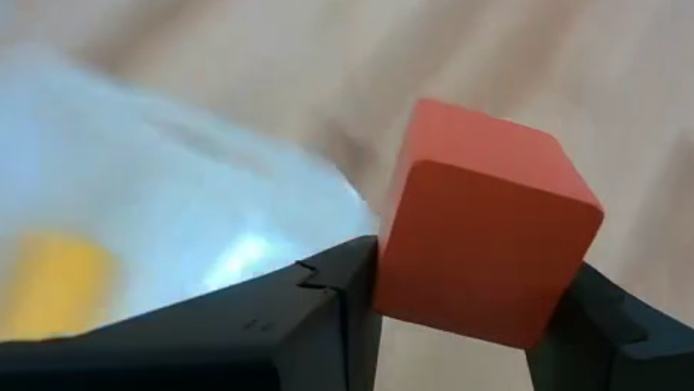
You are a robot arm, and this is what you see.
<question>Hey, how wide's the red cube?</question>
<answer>Best guess: 3 centimetres.</answer>
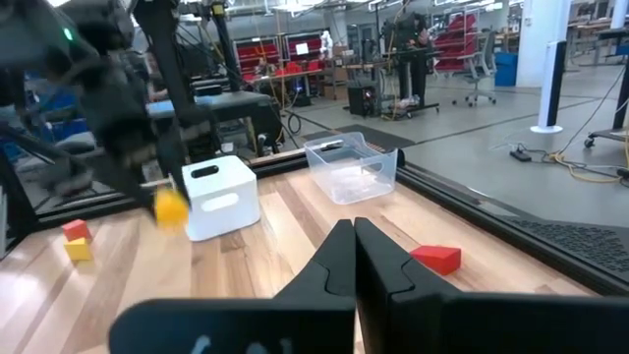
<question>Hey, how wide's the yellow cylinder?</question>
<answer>Best guess: 3 centimetres.</answer>
